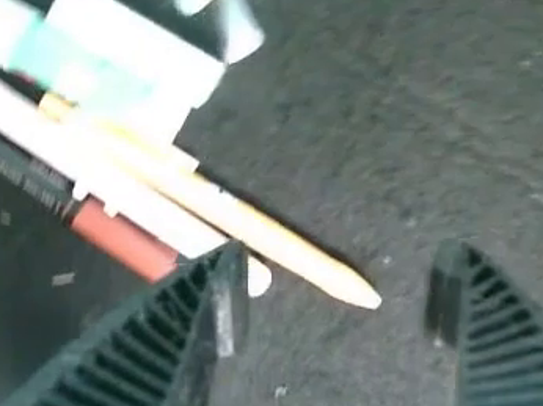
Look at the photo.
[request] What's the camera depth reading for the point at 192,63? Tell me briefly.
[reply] Along the camera's viewing axis, the point at 192,63 is 25.1 centimetres out.
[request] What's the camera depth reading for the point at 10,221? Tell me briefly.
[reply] Along the camera's viewing axis, the point at 10,221 is 27.0 centimetres out.
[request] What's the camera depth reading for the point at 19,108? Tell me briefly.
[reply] Along the camera's viewing axis, the point at 19,108 is 25.6 centimetres out.
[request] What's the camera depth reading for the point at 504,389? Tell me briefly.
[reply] Along the camera's viewing axis, the point at 504,389 is 9.4 centimetres out.
